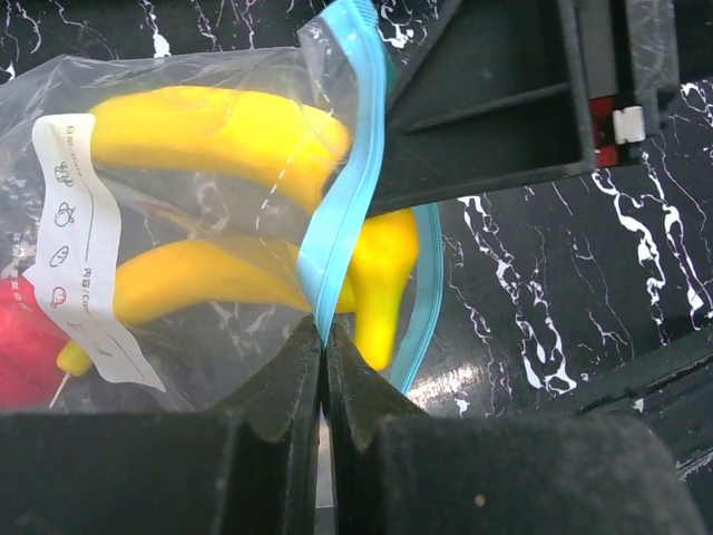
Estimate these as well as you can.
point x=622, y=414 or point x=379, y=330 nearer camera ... point x=379, y=330
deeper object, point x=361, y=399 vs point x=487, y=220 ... point x=487, y=220
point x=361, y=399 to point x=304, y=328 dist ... 49 millimeters
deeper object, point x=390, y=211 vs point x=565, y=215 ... point x=565, y=215
